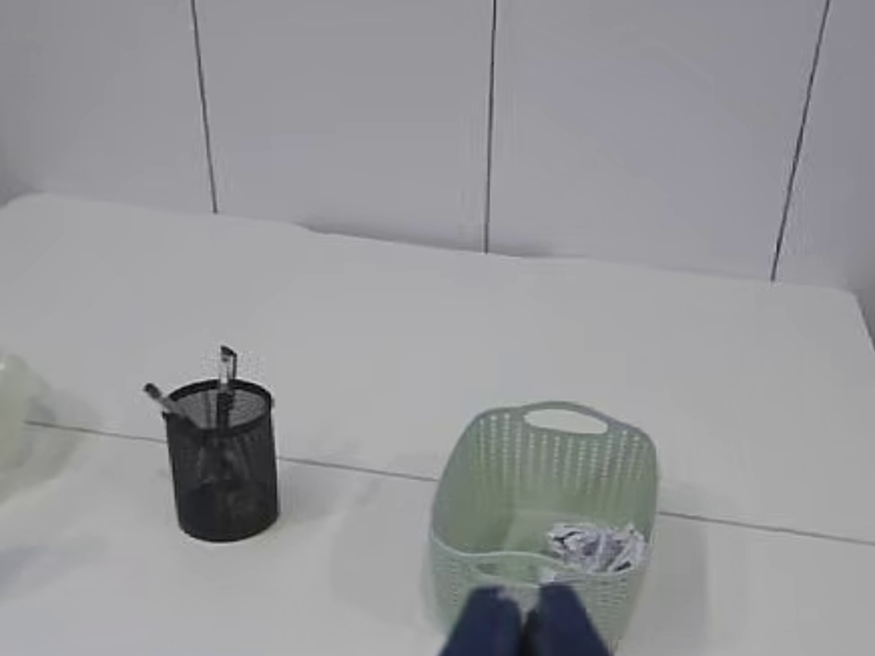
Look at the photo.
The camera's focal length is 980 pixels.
### How wide is the pen holder at (x=221, y=452), so I know how far to open the claw? [centimeters]
7.6 centimetres

### Compute the real length of the pen holder at (x=221, y=452). [centimeters]
12.8 centimetres

### What distance is the pen holder at (x=221, y=452) from the camera at? [centimeters]
74.0 centimetres

